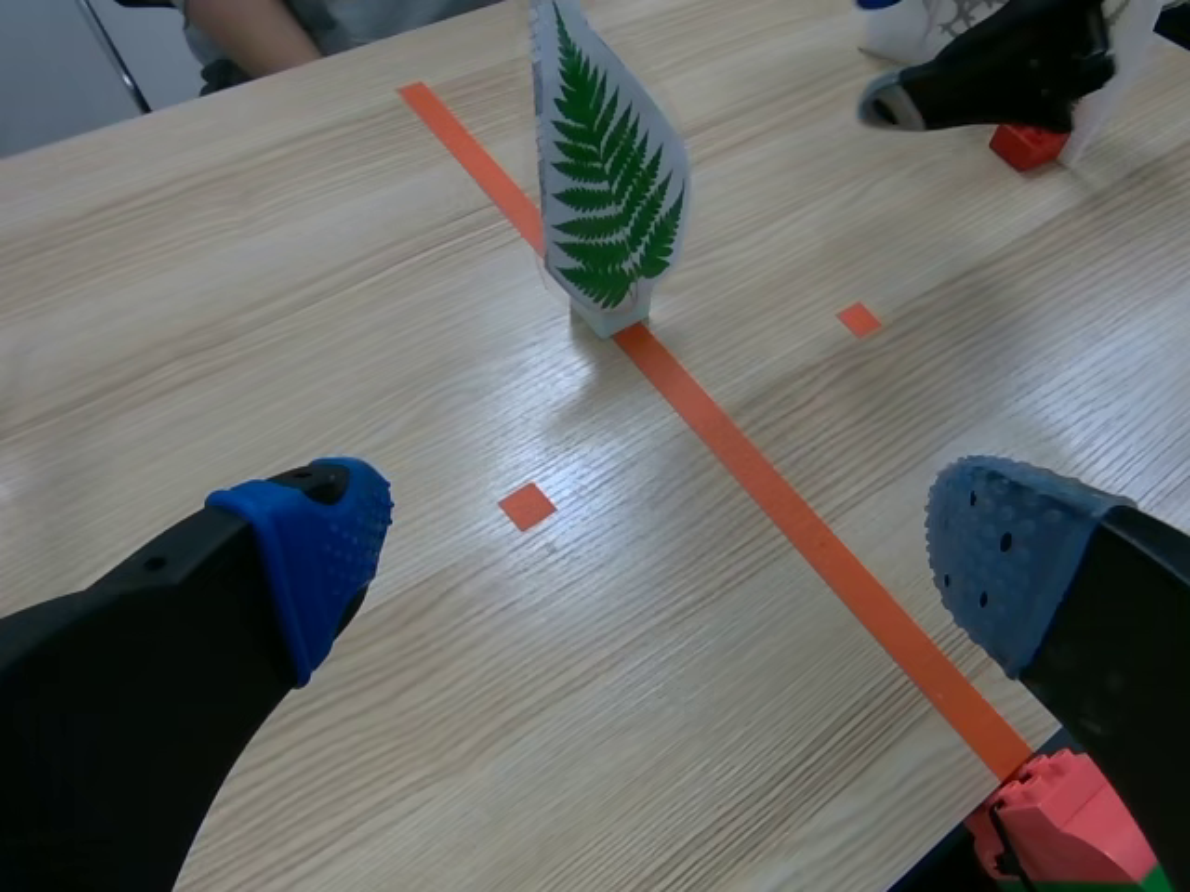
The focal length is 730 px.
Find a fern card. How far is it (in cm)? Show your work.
Position in the image: (614, 166)
Edges: (606, 44), (624, 328)
Size in the image = sqrt((624 - 606)**2 + (328 - 44)**2) = 285 px
Physical size ~ 13.9 cm
Distance = focal length * physical size / size in the image = 730 * 13.9 / 285 = 35.6 cm
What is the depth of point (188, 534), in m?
0.08
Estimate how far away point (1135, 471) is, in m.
0.37
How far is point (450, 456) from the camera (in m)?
0.36
